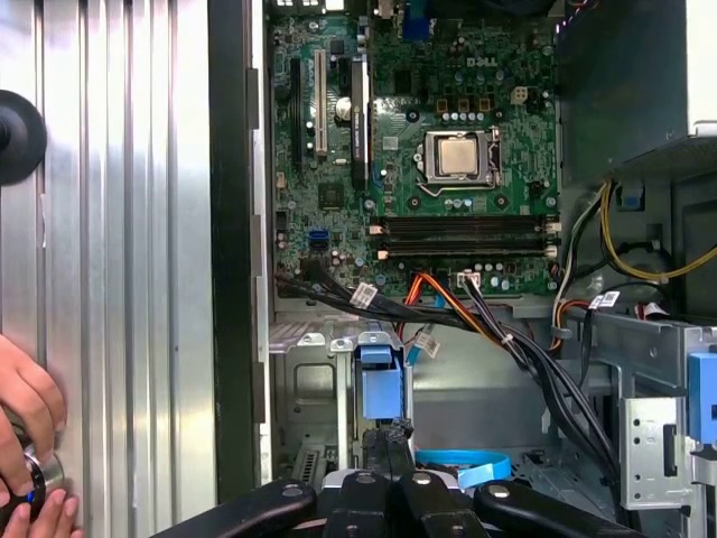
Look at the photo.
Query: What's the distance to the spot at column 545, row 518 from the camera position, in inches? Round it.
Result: 4 in
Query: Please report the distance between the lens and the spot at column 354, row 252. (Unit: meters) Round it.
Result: 0.38 m
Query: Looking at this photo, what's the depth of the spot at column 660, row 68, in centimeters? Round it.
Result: 26 cm
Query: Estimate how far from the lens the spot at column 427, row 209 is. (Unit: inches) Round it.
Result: 15 in
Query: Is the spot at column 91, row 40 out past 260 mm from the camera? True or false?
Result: true
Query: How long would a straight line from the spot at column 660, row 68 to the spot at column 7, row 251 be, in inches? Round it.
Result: 21 in
